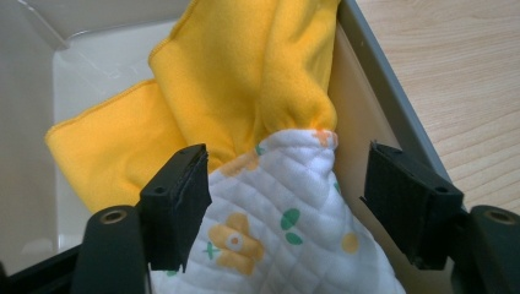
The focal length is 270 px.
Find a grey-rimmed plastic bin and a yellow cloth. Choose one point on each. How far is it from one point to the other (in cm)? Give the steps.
Grey-rimmed plastic bin: at (48, 27), depth: about 18.8 cm
Yellow cloth: at (240, 63), depth: about 10.6 cm
Difference across the image: about 15.2 cm
Depth difference = 18.8 - 10.6 = 8.2 cm
Straight-line distance = sqrt(difference across the image^2 + depth difference^2) = sqrt(15.2^2 + 8.2^2) = 17.3 cm
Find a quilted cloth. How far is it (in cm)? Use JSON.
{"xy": [283, 241], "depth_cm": 10.4}
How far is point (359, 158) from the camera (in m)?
0.134
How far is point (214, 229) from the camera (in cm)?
12.7
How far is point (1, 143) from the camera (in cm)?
13.9
